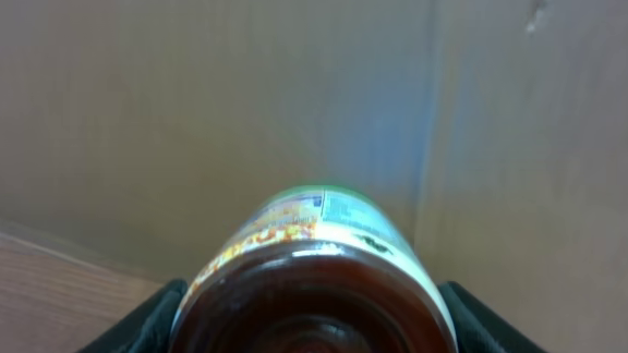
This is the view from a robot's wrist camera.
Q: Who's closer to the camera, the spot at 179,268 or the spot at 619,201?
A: The spot at 619,201
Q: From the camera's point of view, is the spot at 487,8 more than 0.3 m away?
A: No
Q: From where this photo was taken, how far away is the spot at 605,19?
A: 0.142 m
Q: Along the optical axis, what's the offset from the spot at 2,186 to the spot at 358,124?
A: -0.162 m
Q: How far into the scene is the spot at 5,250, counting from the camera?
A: 0.385 m
